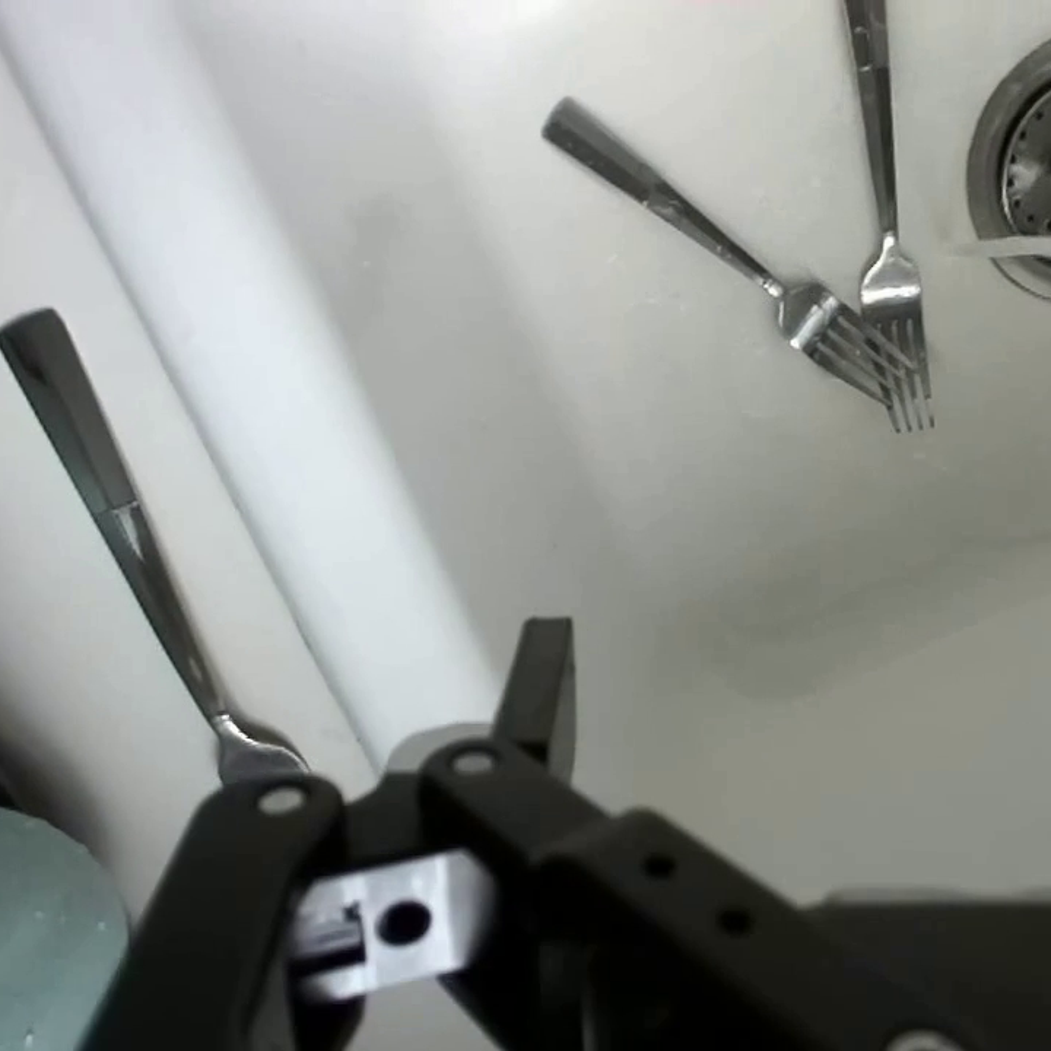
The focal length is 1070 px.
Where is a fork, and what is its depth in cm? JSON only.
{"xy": [828, 333], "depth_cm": 46.6}
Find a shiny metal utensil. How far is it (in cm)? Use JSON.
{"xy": [37, 345], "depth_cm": 29.4}
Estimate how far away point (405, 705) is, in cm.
30.2
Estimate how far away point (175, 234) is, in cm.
27.4
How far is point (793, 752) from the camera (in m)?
0.454
